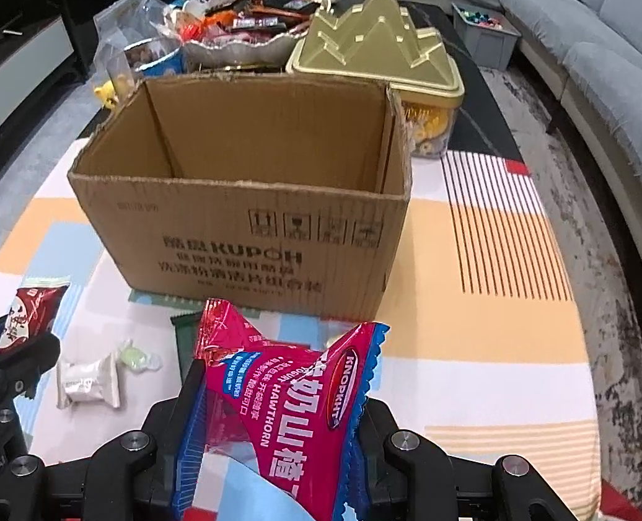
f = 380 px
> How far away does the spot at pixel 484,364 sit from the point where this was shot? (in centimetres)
32 centimetres.
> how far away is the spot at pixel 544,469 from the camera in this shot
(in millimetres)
258 millimetres.
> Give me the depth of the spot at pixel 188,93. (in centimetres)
32 centimetres.
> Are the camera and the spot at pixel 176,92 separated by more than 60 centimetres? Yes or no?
No.
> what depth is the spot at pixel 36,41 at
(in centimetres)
106 centimetres.
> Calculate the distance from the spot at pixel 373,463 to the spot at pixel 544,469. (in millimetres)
301 millimetres.
